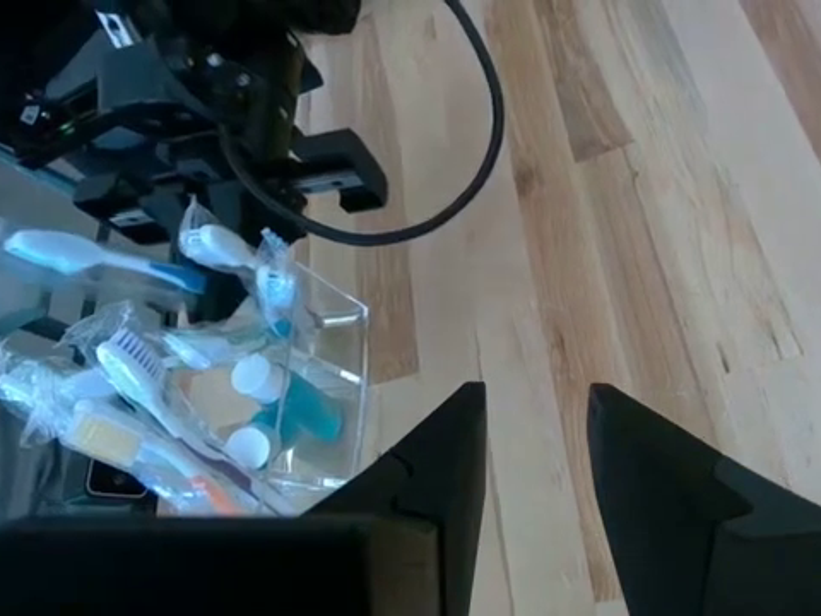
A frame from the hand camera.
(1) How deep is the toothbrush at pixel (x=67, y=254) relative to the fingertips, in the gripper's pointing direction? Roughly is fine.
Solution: Roughly 5 in.
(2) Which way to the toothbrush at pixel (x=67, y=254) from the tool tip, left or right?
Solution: Going by the photo, left.
